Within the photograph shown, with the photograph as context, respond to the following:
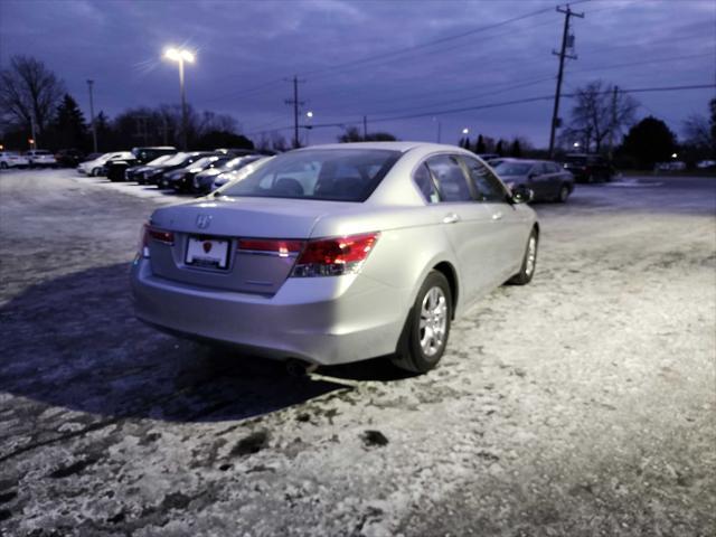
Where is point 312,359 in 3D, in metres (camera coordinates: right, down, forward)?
(-0.24, 0.49, 2.97)

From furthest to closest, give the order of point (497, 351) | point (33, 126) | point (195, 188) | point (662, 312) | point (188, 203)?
point (33, 126) > point (195, 188) > point (662, 312) > point (497, 351) > point (188, 203)

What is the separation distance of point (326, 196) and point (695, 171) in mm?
75110

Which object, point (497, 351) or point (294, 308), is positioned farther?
point (497, 351)

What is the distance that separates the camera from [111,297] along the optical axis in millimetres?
5785

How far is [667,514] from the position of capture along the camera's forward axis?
235cm

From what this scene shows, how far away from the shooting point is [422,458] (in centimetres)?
276

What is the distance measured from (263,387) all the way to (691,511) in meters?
2.42

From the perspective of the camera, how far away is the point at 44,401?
11.1 ft

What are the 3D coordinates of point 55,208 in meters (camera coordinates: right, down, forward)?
(-8.53, -1.69, 15.48)

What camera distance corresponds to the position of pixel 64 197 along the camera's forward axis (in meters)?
19.5

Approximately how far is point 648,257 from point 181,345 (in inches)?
281

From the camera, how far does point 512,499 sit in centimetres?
244

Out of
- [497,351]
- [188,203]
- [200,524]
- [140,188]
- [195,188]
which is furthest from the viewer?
[140,188]

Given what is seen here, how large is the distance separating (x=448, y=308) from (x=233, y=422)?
1698mm

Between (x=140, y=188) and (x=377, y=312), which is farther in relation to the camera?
(x=140, y=188)

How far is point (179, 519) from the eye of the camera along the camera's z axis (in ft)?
7.55

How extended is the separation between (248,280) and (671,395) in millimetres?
2735

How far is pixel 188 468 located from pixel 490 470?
4.82 feet

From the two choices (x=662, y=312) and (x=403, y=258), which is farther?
(x=662, y=312)

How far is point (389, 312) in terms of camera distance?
3258 mm

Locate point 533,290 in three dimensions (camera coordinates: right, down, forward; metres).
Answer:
(2.00, 0.25, 6.27)

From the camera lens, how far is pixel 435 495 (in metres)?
2.47
